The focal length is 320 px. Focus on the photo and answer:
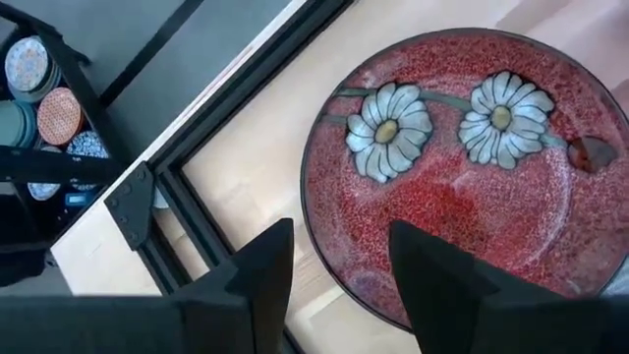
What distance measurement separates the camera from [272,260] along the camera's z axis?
0.240 ft

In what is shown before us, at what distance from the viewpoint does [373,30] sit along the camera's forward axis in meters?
0.268

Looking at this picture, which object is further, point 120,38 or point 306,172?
point 120,38

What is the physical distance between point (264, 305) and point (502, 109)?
228 mm

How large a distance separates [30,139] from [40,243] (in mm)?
442

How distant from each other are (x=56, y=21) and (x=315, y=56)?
6.639 ft

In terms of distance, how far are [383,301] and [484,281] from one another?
0.183 meters

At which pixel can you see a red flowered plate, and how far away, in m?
(472, 168), 0.229 m

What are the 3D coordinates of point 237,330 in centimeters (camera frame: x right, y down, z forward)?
(-1.2, 2.3, 4.9)

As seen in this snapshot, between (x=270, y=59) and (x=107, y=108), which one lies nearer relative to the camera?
(x=270, y=59)

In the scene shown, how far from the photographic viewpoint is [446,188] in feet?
0.766

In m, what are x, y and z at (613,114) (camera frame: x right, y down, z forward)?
(0.183, -0.041, 0.194)

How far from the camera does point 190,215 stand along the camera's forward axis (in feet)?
0.948

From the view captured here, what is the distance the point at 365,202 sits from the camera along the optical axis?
0.250 meters

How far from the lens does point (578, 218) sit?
0.672 ft

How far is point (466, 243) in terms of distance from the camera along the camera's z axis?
0.228 metres

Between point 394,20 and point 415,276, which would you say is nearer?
point 415,276

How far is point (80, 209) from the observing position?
133.4cm
